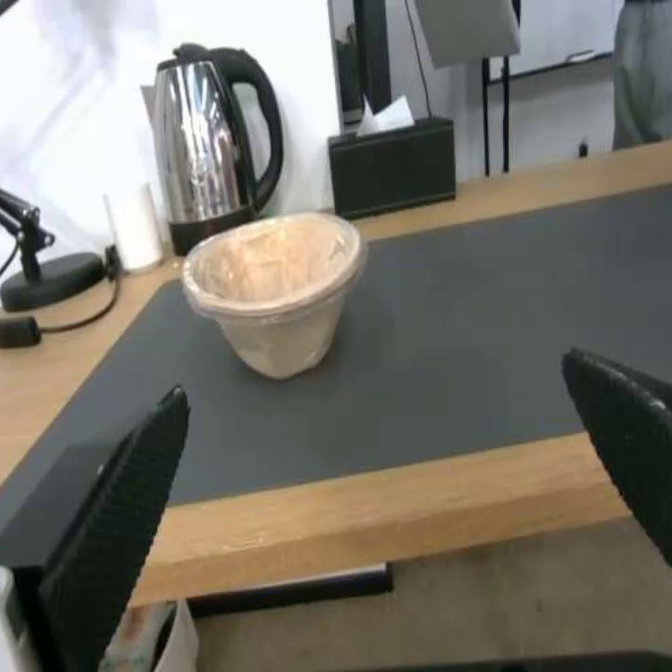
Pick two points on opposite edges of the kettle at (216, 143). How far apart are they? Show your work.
Physical size ≈ 20.2 cm
Edge pixels: (155, 154), (282, 132)
Apparent size = √((282 − 155)² + (154 − 132)²) = 129 px
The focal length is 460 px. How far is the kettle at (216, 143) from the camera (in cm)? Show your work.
Distance from the camera = focal length × physical size ÷ apparent size = 460 × 20.2 ÷ 129 = 72.0 cm
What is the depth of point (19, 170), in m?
0.834
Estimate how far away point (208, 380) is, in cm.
38.0
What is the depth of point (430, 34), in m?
1.872
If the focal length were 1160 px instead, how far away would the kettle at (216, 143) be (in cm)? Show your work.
Distance from the camera = focal length × physical size ÷ apparent size = 1160 × 20.2 ÷ 129 = 181.6 cm
